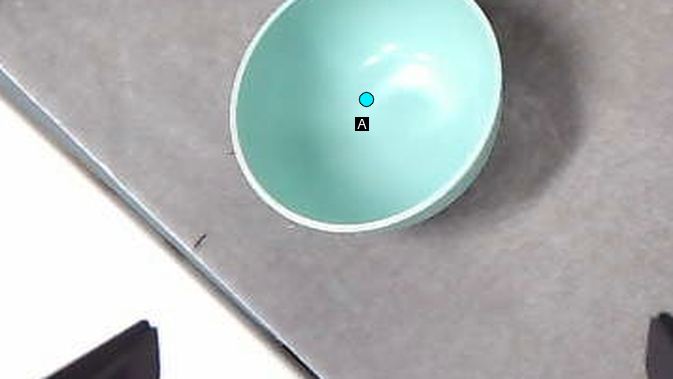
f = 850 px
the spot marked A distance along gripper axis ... 11.0 inches
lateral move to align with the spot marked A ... 0.7 inches left
